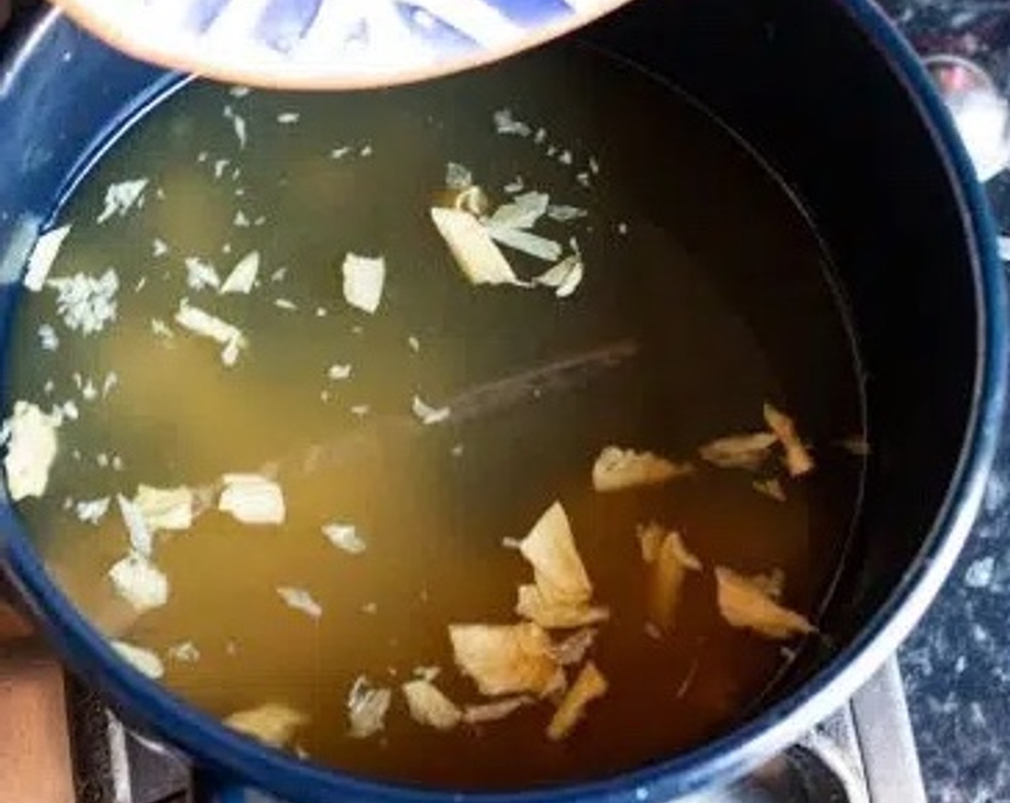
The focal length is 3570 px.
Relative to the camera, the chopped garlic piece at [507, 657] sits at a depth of 745 mm.
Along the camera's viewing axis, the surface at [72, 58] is 764 mm out.
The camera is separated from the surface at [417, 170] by 799 mm.
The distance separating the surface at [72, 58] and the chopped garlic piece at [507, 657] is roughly 159 mm.
